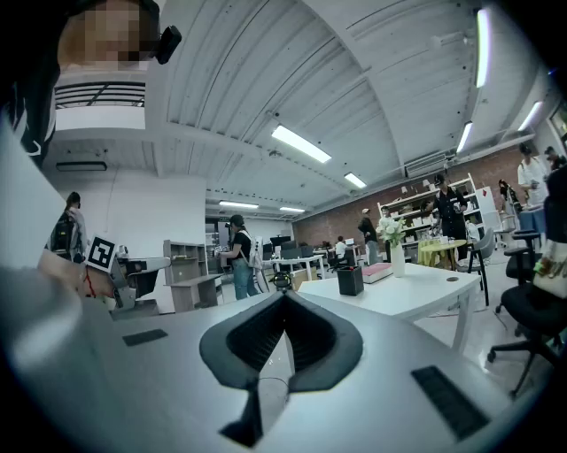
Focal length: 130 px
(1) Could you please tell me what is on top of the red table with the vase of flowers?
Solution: The table with the vase of flowers is actually white, and it also holds a black container and a reddish, flat item.
(2) depth from camera for pixel (x=284, y=151)
Answer in meters.
Solution: 2.48
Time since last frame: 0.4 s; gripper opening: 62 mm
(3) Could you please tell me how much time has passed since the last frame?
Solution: 0.4 s
(4) How far off is pixel (x=342, y=208) from whoever took this picture? Answer in meters.
Solution: 5.12
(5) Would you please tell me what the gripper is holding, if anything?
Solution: The gripper doesn't appear to be holding any object.
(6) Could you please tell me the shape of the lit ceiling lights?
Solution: Long and rectangular
